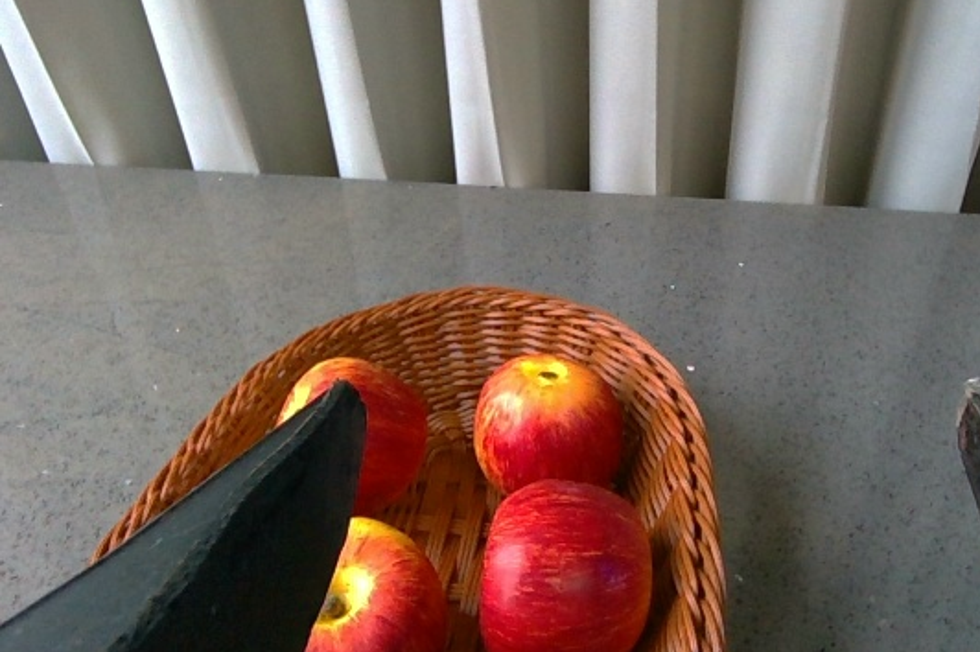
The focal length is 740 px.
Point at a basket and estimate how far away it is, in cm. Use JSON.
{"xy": [444, 339], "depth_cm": 43.0}
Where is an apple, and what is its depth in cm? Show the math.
Pixel: (566, 557)
Endpoints: (481, 582), (651, 582)
Size in pixels = 651 - 481 = 170 px
Actual size: about 6.1 cm
Distance = focal length * actual size / size in pixels = 740 * 6.1 / 170 = 26.6 cm
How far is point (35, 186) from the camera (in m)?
0.733
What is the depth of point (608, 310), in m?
0.541
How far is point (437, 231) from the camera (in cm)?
64.9
